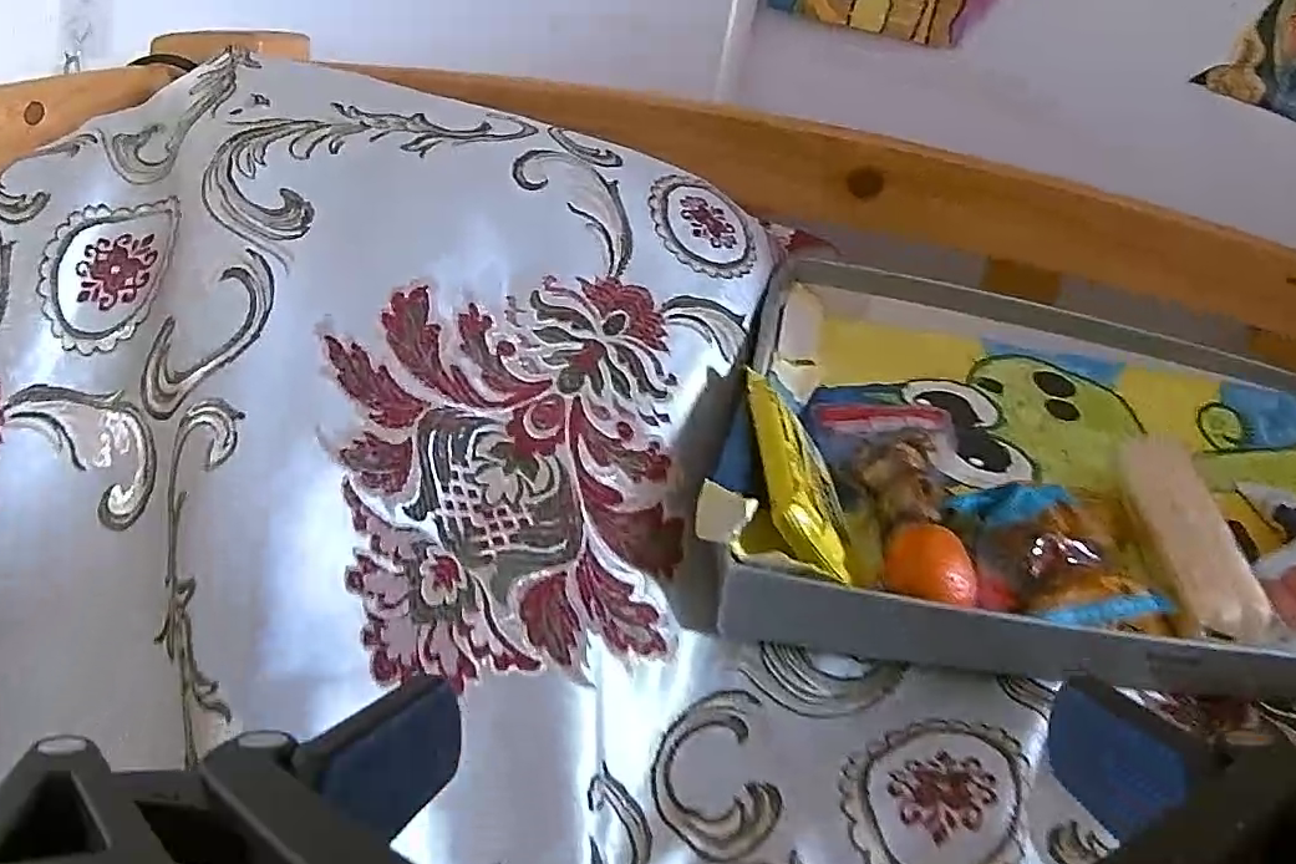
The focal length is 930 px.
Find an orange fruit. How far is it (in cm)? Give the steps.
Location: (930, 564)
Edge pixels: (884, 551), (976, 572)
Span in the image = √((976 − 884)² + (572 − 551)²) = 94 px
Actual span ≈ 3.3 cm
Distance from the camera = focal length × actual span ÷ span in the image = 930 × 3.3 ÷ 94 = 32.6 cm
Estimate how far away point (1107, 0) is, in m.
0.518
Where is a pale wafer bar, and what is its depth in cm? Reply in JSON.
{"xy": [1192, 537], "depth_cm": 35.2}
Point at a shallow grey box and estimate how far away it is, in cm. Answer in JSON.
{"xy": [1073, 649], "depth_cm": 31.1}
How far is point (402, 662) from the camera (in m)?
0.259
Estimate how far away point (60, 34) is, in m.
0.550
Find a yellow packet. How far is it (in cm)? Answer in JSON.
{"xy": [799, 487], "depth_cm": 31.7}
